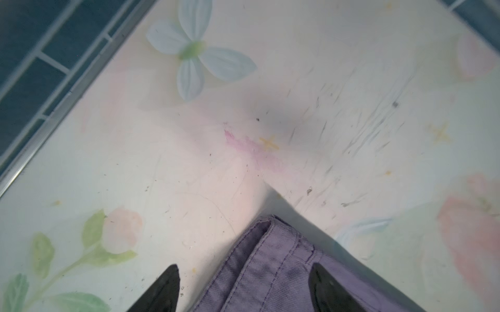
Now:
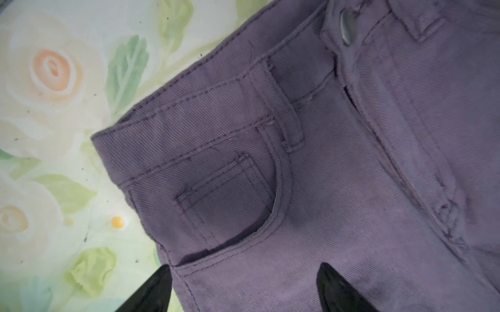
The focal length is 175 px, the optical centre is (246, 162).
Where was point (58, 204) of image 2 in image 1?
out of view
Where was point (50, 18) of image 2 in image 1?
out of view
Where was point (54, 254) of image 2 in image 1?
out of view
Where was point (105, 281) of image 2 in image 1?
out of view
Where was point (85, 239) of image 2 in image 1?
out of view
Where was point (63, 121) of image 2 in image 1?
out of view
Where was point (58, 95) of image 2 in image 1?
out of view
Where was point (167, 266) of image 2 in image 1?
on the gripper
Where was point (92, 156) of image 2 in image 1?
out of view
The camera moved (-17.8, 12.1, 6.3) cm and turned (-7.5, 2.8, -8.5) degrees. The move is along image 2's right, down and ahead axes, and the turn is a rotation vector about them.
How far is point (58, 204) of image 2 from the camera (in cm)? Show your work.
In image 1: out of view, so can't triangulate
Depth by eye ~ 11.5 cm
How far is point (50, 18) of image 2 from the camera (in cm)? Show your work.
In image 1: out of view, so can't triangulate
Depth by eye ~ 10.4 cm
